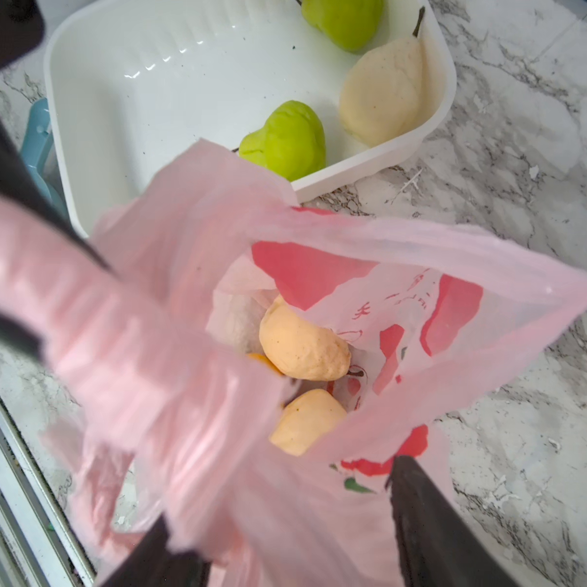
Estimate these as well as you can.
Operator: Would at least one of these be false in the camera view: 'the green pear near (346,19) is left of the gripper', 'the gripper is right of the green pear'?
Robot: Yes
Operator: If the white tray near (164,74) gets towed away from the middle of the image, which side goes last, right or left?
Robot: Right
